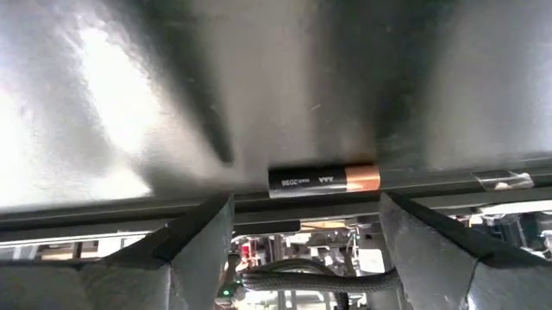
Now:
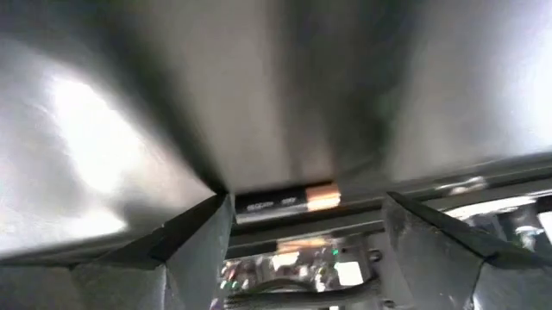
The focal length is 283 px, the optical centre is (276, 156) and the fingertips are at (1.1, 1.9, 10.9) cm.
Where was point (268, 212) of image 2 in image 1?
[303, 189]
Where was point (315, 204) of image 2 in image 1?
[354, 185]
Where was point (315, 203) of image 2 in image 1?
[354, 184]
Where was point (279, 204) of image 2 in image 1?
[315, 182]
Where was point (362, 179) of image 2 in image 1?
[403, 164]
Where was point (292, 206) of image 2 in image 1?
[329, 185]
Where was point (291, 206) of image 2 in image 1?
[327, 185]
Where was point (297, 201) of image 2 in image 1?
[335, 180]
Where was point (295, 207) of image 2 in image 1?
[332, 186]
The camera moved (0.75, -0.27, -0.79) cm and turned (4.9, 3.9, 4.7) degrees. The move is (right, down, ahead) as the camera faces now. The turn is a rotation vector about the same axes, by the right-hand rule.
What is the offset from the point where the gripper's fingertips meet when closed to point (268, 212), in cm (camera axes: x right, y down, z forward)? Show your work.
Same point in image 1: (303, 189)
Lens distortion: small
Corrected for the turn = (303, 189) rotated by (-4.9, -3.9, -4.7) degrees = (288, 212)
Shift in x = 288 - 268 = 20 px
Pixels from centre = 288 - 276 = 12 px
Depth = (focal length · move right - pixels from centre · move ahead) / shift = (283 · 0.75 - 12 · (-0.79)) / 20 = (212.25 - (-9.48)) / 20 = 221.73 / 20 = 11.1 cm
Right of the camera = (x - centre x) · depth / focal length = (268 - 276) · 11.1 / 283 = -0.3 cm
Down from the camera = (y - centre y) · depth / focal length = (212 - 156) · 11.1 / 283 = 2.2 cm
From the fingertips = (right, down, depth) - fingertips = (-0.3, 2.2, 11.1) - (1.1, 1.9, 10.9) = (-1.4, 0.3, 0.2) cm
Would the fingertips close on that exact spot? yes
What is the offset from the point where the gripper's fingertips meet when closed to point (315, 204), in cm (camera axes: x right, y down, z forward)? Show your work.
Same point in image 1: (354, 185)
Lens distortion: small
Corrected for the turn = (354, 185) rotated by (-4.9, -3.9, -4.7) degrees = (337, 203)
Shift in x = 337 - 315 = 22 px
Pixels from centre = 337 - 276 = 61 px
Depth = (focal length · move right - pixels from centre · move ahead) / shift = (283 · 0.75 - 61 · (-0.79)) / 22 = (212.25 - (-48.19)) / 22 = 260.44 / 22 = 11.8 cm
Right of the camera = (x - centre x) · depth / focal length = (315 - 276) · 11.8 / 283 = 1.6 cm
Down from the camera = (y - centre y) · depth / focal length = (204 - 156) · 11.8 / 283 = 2.0 cm
From the fingertips = (right, down, depth) - fingertips = (1.6, 2.0, 11.8) - (1.1, 1.9, 10.9) = (0.5, 0.1, 0.9) cm
Would the fingertips close on that exact spot? maybe
